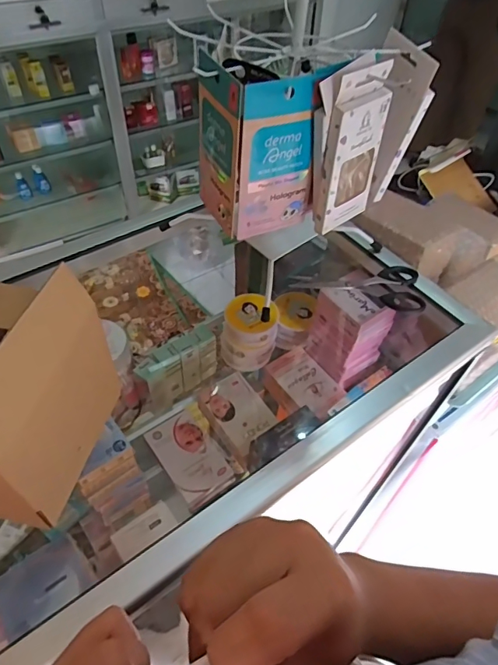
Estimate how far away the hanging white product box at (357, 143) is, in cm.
42.8
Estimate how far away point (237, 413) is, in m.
0.638
